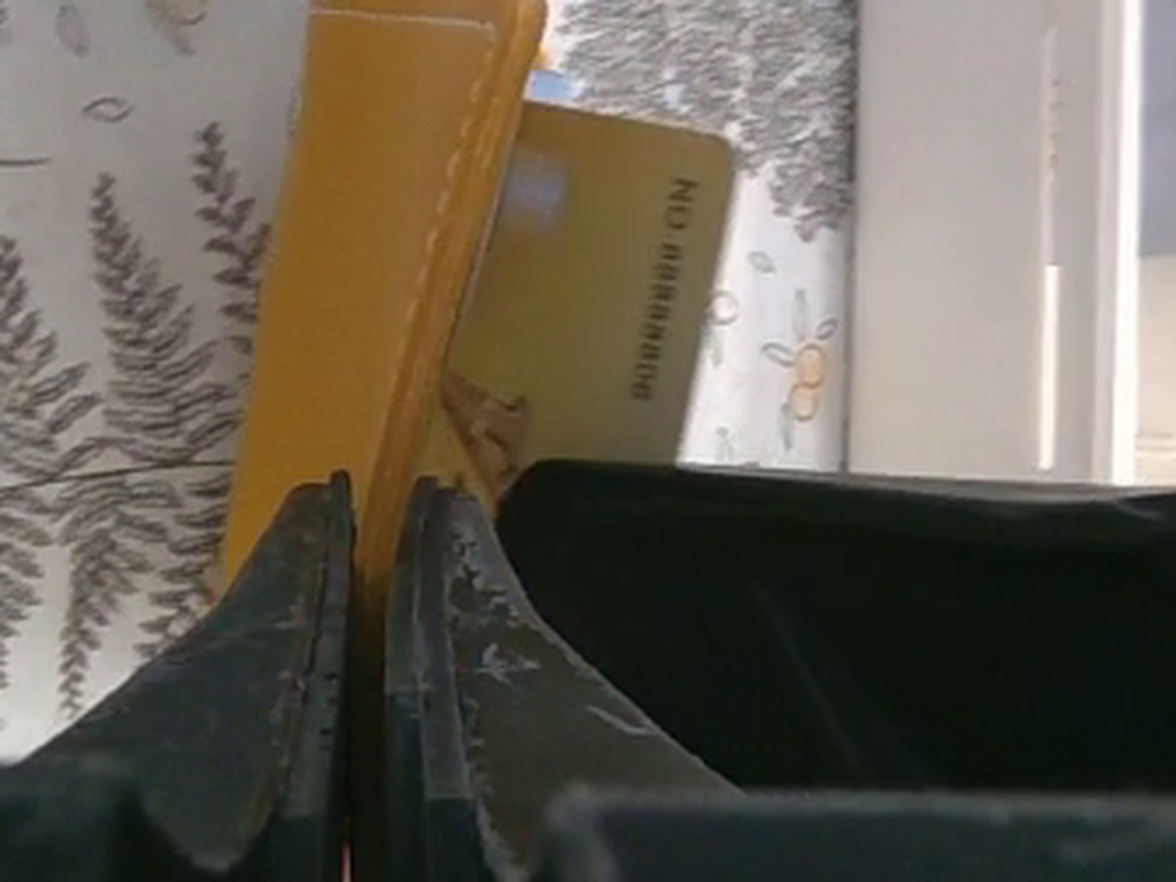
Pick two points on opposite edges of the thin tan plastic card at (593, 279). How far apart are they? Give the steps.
Actual span ~ 3.9 cm
Endpoints: (553, 455), (631, 121)
Apparent span = sqrt((631 - 553)**2 + (455 - 121)**2) = 343 px
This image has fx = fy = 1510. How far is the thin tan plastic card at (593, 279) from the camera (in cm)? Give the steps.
Distance = focal length * actual span / apparent span = 1510 * 3.9 / 343 = 17.2 cm
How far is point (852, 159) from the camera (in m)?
0.33
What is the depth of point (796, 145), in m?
0.32
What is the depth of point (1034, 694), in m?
0.13
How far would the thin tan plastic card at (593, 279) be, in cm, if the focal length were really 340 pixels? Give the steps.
Distance = focal length * actual span / apparent span = 340 * 3.9 / 343 = 3.9 cm
